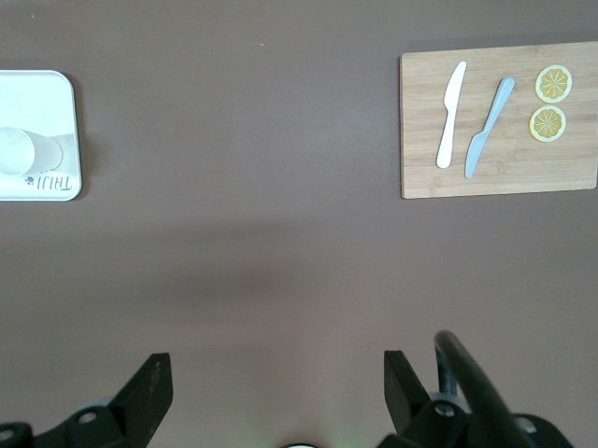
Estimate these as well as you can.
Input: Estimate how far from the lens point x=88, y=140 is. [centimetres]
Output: 62.8
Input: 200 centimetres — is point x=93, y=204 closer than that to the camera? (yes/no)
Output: yes
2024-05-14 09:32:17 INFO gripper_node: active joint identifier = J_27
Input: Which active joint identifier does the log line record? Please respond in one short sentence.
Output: The log line records the active joint identifier as J_27.
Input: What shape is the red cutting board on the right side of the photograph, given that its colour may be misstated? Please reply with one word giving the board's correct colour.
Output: Beige.
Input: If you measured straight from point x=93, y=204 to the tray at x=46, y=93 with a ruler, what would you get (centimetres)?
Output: 20.2
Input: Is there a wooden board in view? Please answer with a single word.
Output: Yes.
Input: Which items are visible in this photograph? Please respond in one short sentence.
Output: The photograph shows a white tray, a white cup, a wooden board, two knives, two lemon slices and parts of a black gripper.
